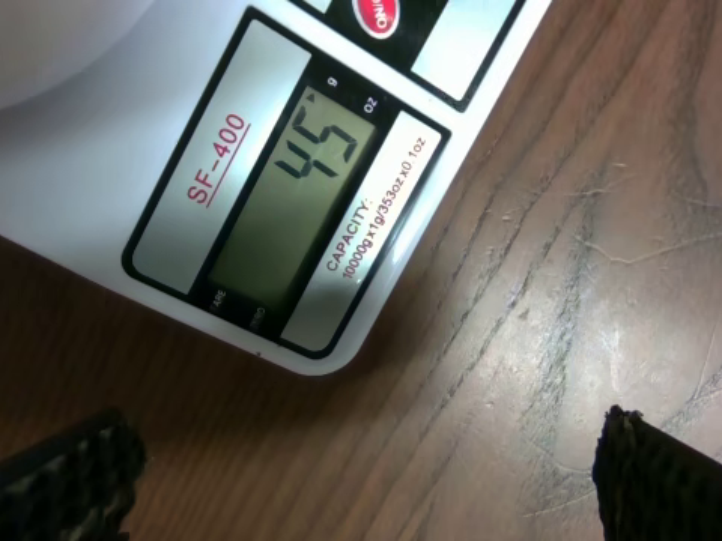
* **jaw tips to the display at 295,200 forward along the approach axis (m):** 0.045
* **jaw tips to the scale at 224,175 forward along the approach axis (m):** 0.043
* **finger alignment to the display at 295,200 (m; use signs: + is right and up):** -0.018, 0.035
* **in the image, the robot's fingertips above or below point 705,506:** above
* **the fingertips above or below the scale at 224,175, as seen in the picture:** below
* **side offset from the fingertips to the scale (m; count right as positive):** -0.034
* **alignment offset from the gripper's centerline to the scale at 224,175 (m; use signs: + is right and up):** -0.034, 0.042
